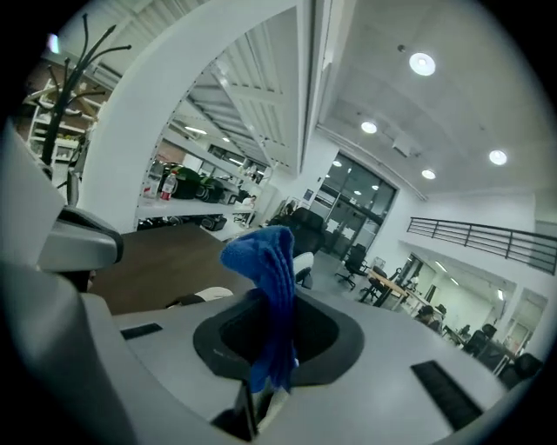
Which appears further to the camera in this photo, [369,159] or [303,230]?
[369,159]

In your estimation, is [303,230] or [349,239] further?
[349,239]

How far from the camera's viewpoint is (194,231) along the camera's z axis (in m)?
0.564

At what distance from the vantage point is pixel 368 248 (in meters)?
5.357

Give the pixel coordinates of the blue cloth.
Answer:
[271, 279]

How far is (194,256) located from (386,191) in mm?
7212

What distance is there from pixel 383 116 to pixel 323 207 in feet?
14.086

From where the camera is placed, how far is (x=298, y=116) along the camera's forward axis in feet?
5.414

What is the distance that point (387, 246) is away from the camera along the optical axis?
495.7 centimetres

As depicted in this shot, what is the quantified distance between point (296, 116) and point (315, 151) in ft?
13.042

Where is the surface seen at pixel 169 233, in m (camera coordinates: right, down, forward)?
(-0.460, 0.043, 0.439)

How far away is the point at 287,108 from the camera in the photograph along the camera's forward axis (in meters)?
1.557

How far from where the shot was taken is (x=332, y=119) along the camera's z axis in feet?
15.169

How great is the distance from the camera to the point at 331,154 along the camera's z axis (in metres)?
5.065

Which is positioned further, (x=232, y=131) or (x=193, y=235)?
(x=232, y=131)

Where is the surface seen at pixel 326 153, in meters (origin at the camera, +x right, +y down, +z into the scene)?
(1.924, -2.988, 5.083)

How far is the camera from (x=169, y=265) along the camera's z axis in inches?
12.46

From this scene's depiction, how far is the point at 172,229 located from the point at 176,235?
4.2 centimetres
